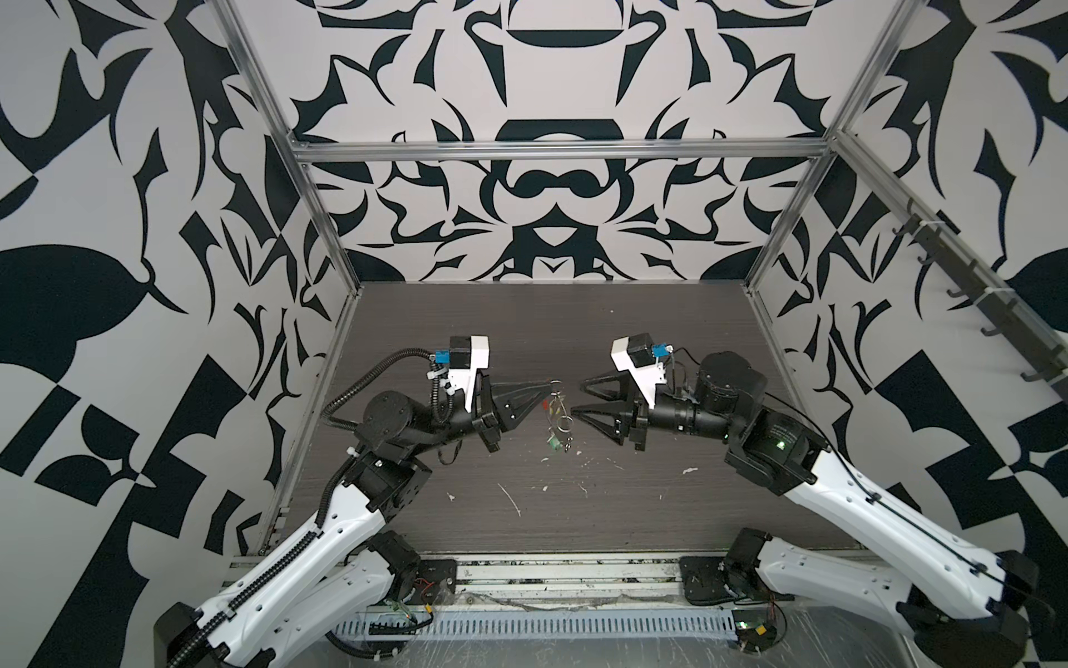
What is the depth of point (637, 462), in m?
0.900
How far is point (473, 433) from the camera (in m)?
0.542
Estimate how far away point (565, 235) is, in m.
1.159
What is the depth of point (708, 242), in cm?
118.6
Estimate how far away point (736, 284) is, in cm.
124.9
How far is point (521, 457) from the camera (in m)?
0.901
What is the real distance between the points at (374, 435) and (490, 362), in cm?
15.2
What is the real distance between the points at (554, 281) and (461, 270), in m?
0.279
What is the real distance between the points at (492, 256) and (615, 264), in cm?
35.8
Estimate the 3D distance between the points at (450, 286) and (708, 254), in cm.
75.2
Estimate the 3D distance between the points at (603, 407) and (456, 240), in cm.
77.5
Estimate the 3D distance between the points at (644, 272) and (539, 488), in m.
0.709
